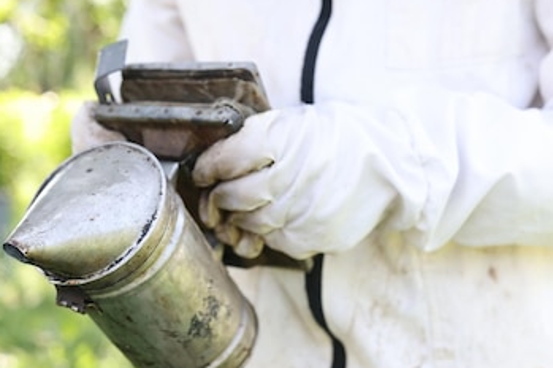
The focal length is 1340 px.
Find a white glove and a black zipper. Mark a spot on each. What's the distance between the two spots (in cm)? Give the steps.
White glove: pixel (309, 180), depth ≈ 117.4 cm
Black zipper: pixel (316, 270), depth ≈ 128.2 cm
Offset across the image ≈ 8.9 cm
Depth offset = 128.2 - 117.4 = 10.8 cm
Straight-line distance = √(offset across the image² + depth offset²) = √(8.9² + 10.8²) = 14.0 cm
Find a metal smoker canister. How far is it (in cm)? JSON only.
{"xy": [138, 270], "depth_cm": 110.5}
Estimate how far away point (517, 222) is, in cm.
116.6
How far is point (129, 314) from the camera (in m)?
1.137
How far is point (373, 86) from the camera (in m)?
1.247
